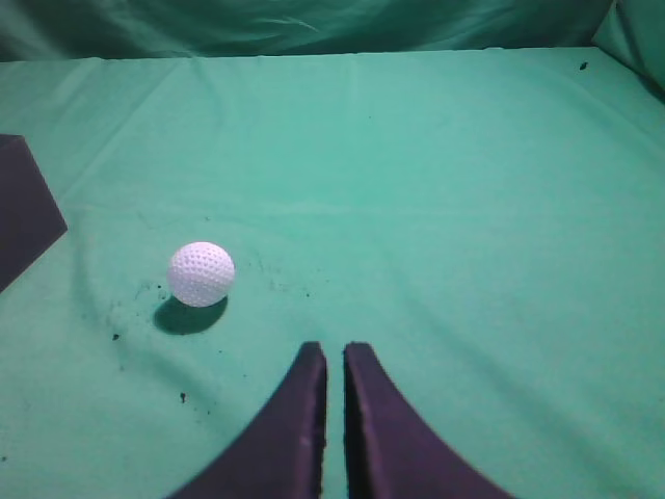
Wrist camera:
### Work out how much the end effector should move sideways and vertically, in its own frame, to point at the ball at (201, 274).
The sideways and vertical offset from the gripper's axis to the ball at (201, 274) is 0.072 m to the left and 0.072 m down.

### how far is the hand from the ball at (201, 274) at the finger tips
Distance from the claw tips to the ball at (201, 274) is estimated at 0.190 m.

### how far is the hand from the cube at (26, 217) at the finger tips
Distance from the claw tips to the cube at (26, 217) is estimated at 0.316 m.

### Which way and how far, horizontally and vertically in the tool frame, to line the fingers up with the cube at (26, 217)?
To line the gripper up with the cube at (26, 217) in its own frame, it should move 0.204 m to the left and 0.065 m down.

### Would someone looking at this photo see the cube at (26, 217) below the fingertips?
No.

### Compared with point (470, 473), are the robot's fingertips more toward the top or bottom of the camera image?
The robot's fingertips are closer to the top edge than point (470, 473).

